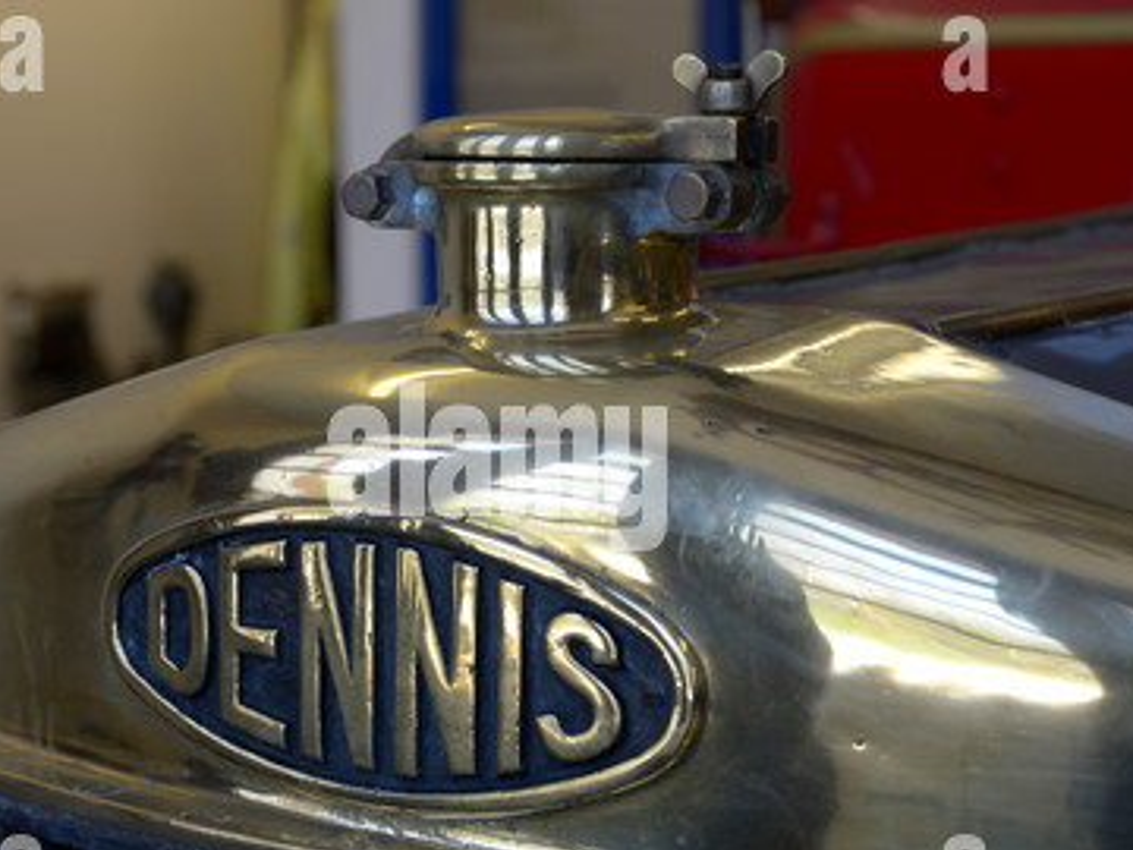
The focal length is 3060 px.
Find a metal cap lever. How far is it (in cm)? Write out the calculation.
Pixel: (731, 83)
Opposite edges: (678, 83), (785, 73)
Size in the image = √((785 - 678)² + (83 - 73)²) = 107 px
Physical size ≈ 3.1 cm
Distance from the camera = focal length · physical size / size in the image = 3060 · 3.1 / 107 = 88.7 cm
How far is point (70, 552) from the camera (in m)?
0.903
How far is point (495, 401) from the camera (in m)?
0.851
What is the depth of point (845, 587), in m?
0.792
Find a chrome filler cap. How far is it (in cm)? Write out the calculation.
Pixel: (583, 206)
Opposite edges: (354, 215), (775, 168)
Size in the image = √((775 - 354)² + (215 - 168)²) = 424 px
Physical size ≈ 12.2 cm
Distance from the camera = focal length · physical size / size in the image = 3060 · 12.2 / 424 = 88.0 cm
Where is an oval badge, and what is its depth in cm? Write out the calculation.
Pixel: (398, 662)
Opposite edges: (108, 606), (693, 713)
Size in the image = √((693 - 108)² + (713 - 606)²) = 595 px
Physical size ≈ 16.1 cm
Distance from the camera = focal length · physical size / size in the image = 3060 · 16.1 / 595 = 82.8 cm
